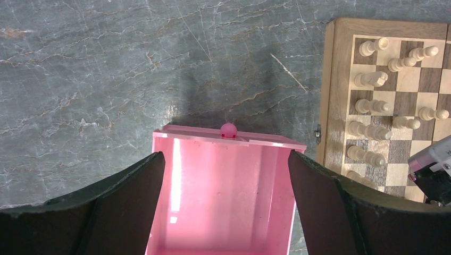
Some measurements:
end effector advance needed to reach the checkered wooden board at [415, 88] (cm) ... 13.8
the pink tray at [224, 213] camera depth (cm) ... 30.1
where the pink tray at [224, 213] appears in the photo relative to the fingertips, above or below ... below
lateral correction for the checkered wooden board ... right
